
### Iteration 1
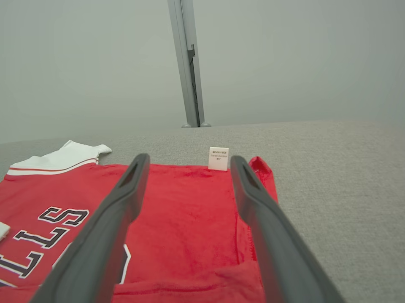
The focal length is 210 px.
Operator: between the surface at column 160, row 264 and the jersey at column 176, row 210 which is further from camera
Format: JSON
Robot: {"answer": "jersey at column 176, row 210"}
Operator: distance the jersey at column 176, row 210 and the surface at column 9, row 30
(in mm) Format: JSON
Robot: {"answer_mm": 866}
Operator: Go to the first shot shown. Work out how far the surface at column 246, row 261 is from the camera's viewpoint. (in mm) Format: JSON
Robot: {"answer_mm": 178}
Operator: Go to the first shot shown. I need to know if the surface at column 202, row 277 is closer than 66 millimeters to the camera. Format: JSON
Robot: {"answer": false}

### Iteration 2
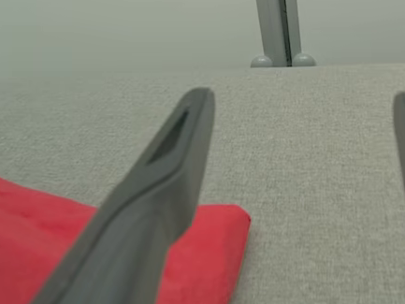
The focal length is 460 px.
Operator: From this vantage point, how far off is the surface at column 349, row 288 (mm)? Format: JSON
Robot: {"answer_mm": 224}

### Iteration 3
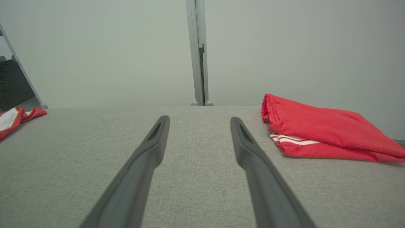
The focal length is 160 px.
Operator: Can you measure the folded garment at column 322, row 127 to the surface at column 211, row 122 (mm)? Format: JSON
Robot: {"answer_mm": 214}
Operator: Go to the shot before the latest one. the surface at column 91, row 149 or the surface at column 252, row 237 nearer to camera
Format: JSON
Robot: {"answer": "surface at column 252, row 237"}
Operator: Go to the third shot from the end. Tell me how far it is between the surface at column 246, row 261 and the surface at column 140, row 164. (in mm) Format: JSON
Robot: {"answer_mm": 138}
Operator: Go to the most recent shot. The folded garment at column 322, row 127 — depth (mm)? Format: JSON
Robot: {"answer_mm": 275}
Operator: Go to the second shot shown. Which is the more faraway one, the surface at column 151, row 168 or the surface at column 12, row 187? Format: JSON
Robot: {"answer": "surface at column 12, row 187"}
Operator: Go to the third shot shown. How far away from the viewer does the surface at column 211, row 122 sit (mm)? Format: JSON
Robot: {"answer_mm": 355}
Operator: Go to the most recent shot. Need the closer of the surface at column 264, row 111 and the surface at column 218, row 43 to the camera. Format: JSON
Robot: {"answer": "surface at column 264, row 111"}
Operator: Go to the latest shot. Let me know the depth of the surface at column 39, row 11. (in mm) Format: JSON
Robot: {"answer_mm": 647}
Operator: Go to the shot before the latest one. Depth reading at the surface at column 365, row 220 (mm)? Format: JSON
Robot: {"answer_mm": 252}
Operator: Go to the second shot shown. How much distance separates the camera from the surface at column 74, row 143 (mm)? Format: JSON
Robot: {"answer_mm": 388}
